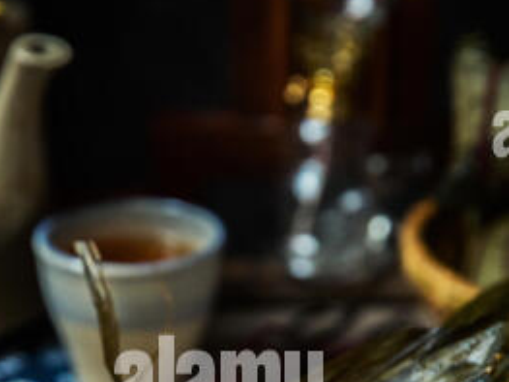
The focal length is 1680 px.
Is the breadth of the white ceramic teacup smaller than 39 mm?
no
